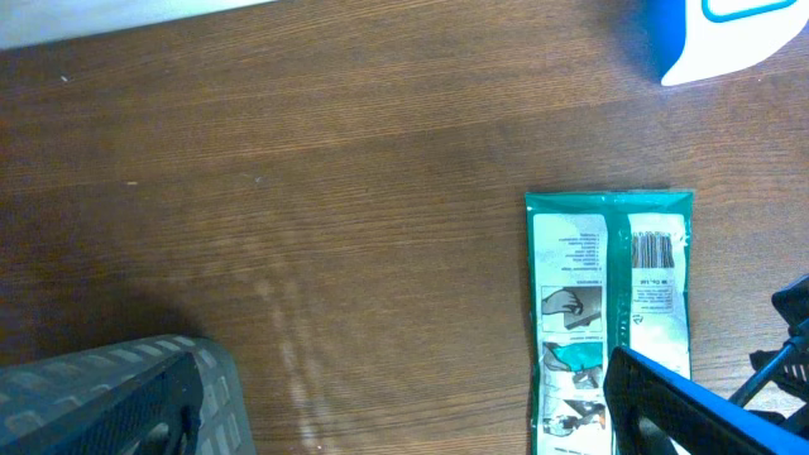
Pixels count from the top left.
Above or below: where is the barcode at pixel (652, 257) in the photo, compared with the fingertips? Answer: The barcode at pixel (652, 257) appears above the fingertips in the photo.
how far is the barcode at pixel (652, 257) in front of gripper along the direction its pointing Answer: Around 9.0 in forward.
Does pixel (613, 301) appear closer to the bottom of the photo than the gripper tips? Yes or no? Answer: No.
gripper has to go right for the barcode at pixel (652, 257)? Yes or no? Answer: Yes.
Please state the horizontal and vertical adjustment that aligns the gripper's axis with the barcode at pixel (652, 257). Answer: The gripper should go 8.2 in right and 4.0 in down.
